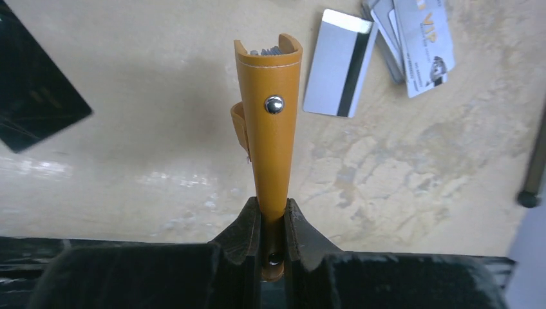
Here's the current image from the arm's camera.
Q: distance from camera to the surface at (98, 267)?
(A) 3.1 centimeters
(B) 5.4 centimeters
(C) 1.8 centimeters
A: (A) 3.1 centimeters
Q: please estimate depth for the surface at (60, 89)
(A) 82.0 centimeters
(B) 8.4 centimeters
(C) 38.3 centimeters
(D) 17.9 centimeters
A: (D) 17.9 centimeters
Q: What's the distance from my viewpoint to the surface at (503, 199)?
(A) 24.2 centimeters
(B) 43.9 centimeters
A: (B) 43.9 centimeters
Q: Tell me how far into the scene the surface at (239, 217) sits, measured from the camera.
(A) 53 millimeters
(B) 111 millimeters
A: (B) 111 millimeters
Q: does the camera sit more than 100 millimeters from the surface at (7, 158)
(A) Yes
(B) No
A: (A) Yes
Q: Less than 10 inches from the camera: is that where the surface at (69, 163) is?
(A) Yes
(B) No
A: (A) Yes
